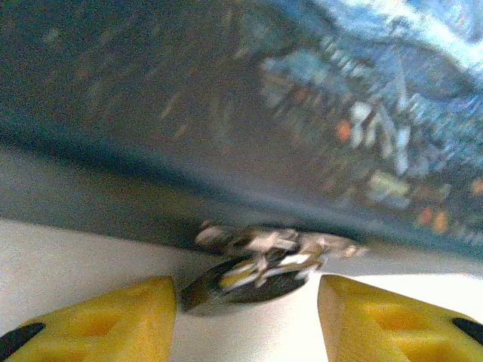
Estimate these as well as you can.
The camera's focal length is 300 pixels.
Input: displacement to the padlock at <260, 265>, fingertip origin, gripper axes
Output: right by 3mm, up by 23mm and back by 14mm
